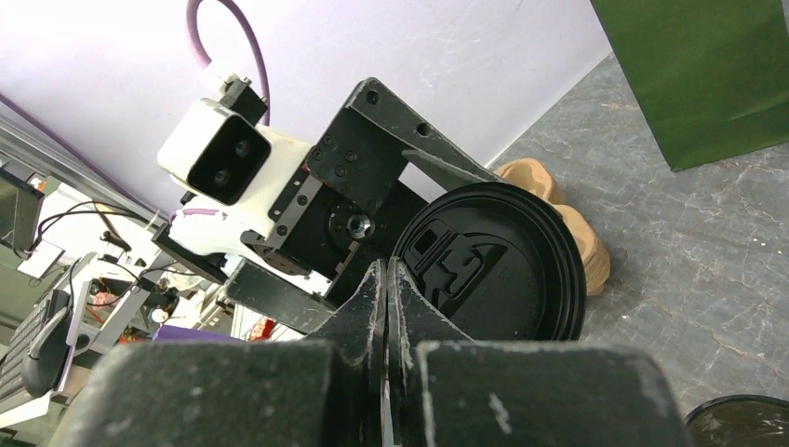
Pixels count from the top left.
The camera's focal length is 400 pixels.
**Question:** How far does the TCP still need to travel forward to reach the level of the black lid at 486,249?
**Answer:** 0.8 inches

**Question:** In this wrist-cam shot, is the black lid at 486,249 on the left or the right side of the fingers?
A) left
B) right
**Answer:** B

